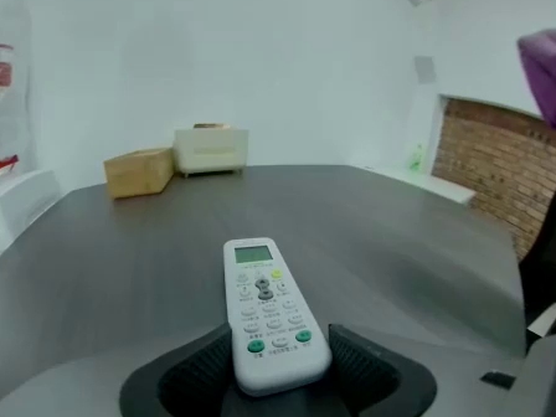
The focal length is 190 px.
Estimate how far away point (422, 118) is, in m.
1.057
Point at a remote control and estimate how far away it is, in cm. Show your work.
Position in the image: (267, 309)
Opposite edges: (227, 320), (310, 309)
Apparent size = √((310 − 227)² + (320 − 309)²) = 84 px
Actual size ≈ 4.6 cm
Depth = focal length × actual size / apparent size = 190 × 4.6 / 84 = 10.4 cm
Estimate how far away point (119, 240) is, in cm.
19.5
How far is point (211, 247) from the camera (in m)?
0.197
